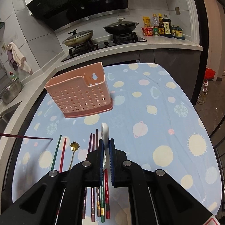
[request] What's the depth of the blue spotted tablecloth at [157, 112] in this frame in centimetres? Round it.
[reply] Around 31 cm.
[request] What distance separates the spot at [129, 53] from the green chopstick at [56, 152] in centimetres? Round it.
[reply] Around 77 cm.
[request] Under 50 cm from the camera, the gold flower spoon at [74, 150]? (Y/N)
[reply] Y.
[request] Distance from the gold flower spoon at [74, 150] to the blue spotted tablecloth at [157, 112] in centimetres? Round it.
[reply] Around 27 cm.
[request] Not the pixel distance, the real one: how far is the spot at [163, 126] from the spot at [182, 158] in centimetres? Round it.
[reply] Around 10 cm.
